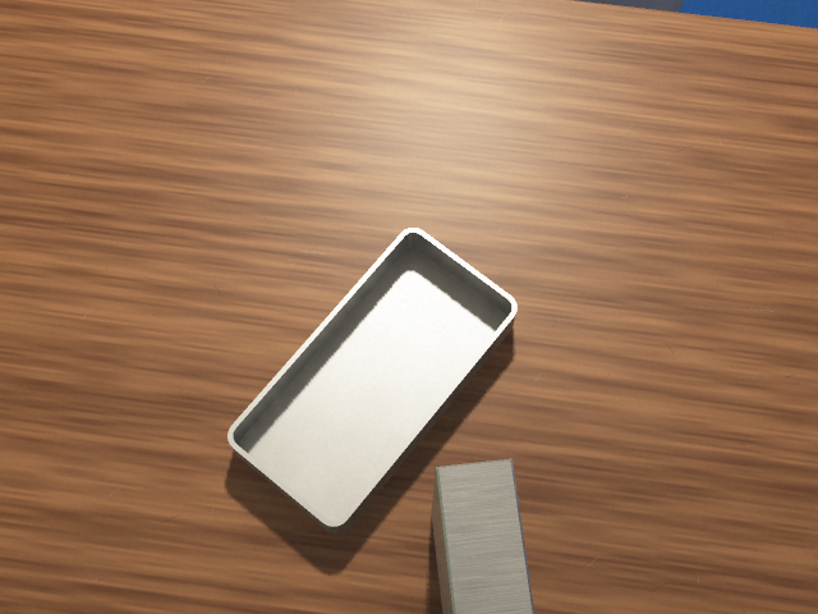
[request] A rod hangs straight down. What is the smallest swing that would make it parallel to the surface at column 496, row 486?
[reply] 90 deg
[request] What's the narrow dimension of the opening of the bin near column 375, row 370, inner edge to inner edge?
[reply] 0.055 metres
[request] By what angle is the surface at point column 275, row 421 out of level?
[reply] 0 deg
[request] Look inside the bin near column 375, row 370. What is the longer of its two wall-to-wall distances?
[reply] 0.114 metres
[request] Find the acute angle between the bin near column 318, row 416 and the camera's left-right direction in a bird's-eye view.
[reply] 51 deg
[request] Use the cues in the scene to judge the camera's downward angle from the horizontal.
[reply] 70 deg
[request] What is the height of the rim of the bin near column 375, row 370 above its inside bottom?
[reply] 0.017 metres
